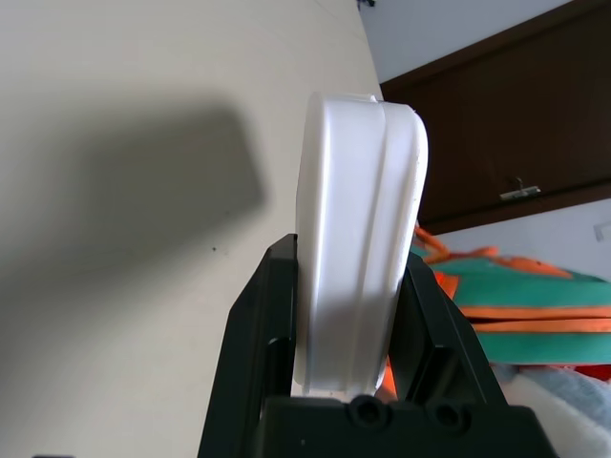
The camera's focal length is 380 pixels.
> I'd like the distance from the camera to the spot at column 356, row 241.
94 mm.
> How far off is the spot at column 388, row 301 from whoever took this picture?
101 mm.
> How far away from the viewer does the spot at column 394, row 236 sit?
93 mm.
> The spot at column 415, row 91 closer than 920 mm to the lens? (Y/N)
N.
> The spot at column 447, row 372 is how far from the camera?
83 mm.
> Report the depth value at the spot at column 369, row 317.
102 mm.
